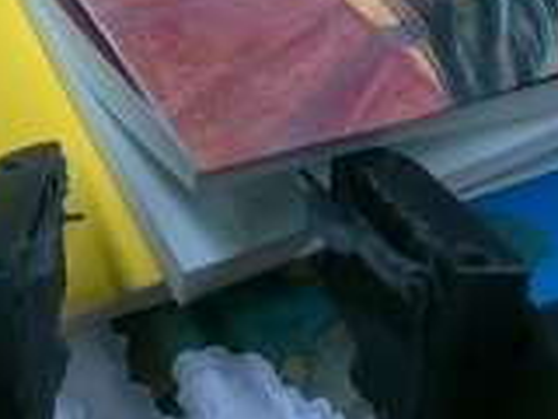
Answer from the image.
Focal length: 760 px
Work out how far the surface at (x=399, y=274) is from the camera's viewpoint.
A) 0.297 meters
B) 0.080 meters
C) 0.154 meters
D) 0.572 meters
B
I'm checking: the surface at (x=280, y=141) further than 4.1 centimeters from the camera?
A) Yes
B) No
A
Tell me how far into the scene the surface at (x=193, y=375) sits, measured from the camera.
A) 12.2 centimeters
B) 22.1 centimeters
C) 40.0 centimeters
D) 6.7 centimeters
A
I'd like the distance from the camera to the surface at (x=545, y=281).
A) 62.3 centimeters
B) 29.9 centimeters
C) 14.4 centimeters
C
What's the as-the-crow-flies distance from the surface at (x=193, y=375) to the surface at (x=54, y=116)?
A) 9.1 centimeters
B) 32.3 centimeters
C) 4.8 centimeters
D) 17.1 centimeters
C
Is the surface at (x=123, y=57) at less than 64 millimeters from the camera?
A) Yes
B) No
B
